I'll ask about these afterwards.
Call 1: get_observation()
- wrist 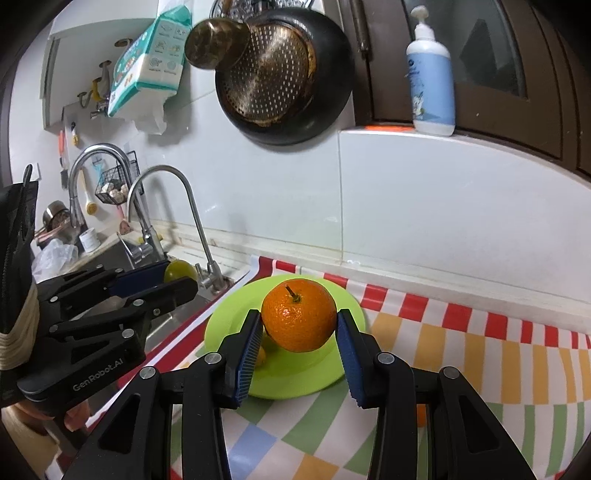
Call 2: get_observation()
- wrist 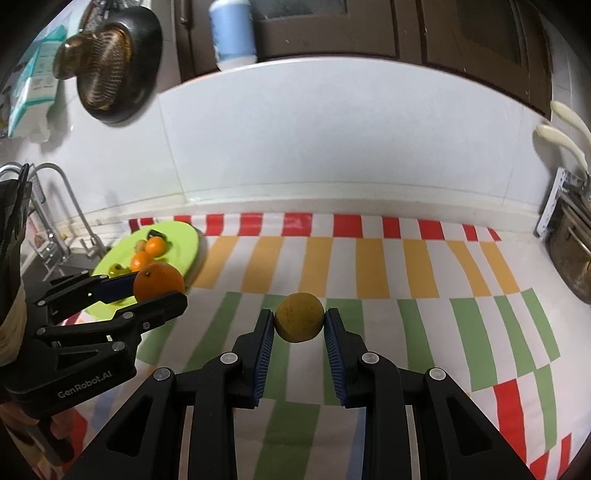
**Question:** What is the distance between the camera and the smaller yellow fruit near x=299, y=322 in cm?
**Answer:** About 11.0 cm.

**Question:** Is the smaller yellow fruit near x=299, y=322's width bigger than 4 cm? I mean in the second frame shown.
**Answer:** Nope

